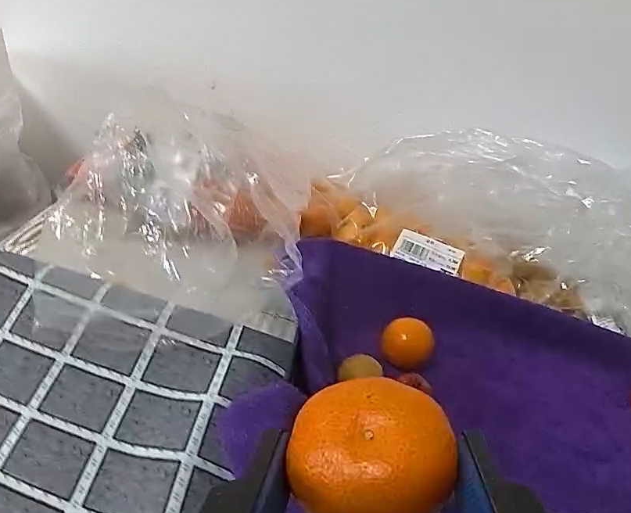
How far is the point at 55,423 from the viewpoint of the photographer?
191mm

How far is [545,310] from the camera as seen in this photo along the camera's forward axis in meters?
0.341

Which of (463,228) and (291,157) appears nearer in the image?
(463,228)

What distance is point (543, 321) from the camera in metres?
0.340

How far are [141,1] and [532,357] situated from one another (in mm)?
512

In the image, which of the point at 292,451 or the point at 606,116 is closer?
the point at 292,451

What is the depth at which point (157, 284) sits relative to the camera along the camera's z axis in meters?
0.284

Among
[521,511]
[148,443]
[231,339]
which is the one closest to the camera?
[521,511]

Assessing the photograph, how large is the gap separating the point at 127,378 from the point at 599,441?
29.4 centimetres

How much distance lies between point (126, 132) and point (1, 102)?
0.178m

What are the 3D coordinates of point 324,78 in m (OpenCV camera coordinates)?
(0.005, -0.177, 0.455)

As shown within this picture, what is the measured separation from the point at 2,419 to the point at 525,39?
51.0 centimetres

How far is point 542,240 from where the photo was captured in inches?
16.85

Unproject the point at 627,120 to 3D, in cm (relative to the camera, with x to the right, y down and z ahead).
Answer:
(32.4, -15.7, 42.2)

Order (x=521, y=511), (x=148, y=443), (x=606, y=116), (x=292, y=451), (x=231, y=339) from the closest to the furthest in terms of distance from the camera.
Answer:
1. (x=521, y=511)
2. (x=292, y=451)
3. (x=148, y=443)
4. (x=231, y=339)
5. (x=606, y=116)

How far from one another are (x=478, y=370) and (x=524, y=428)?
0.055m

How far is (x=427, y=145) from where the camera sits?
41.0 cm

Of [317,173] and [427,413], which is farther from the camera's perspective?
[317,173]

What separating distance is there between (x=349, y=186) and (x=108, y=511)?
0.326 metres

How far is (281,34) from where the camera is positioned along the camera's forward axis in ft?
1.456

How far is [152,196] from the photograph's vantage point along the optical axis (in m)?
0.316

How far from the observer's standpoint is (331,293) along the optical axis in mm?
312

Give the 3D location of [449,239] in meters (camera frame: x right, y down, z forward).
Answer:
(0.116, -0.016, 0.408)
